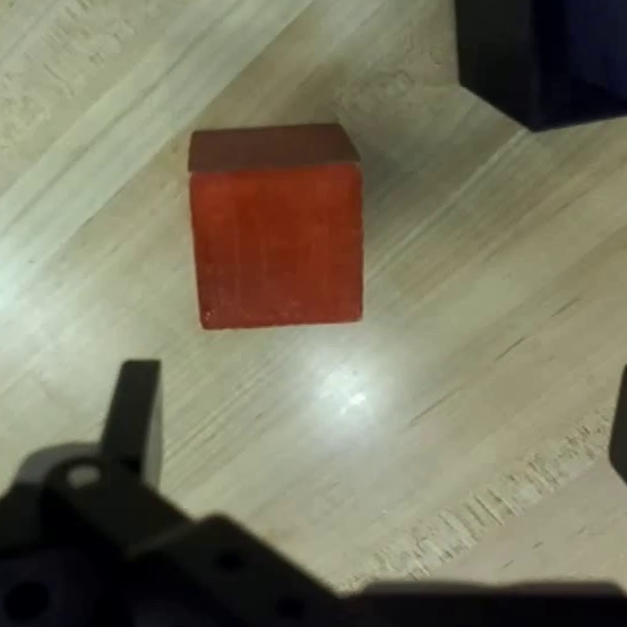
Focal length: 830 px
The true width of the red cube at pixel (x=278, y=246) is 5 cm.
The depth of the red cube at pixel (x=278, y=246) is 24 cm.
